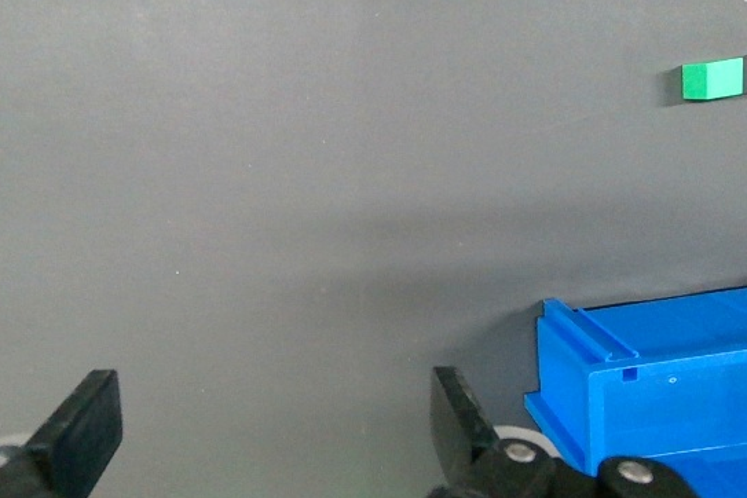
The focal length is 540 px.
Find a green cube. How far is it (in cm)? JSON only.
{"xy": [711, 80], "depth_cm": 52.4}
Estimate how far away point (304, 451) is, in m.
0.63
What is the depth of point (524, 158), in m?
0.56
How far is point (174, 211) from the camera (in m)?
0.56
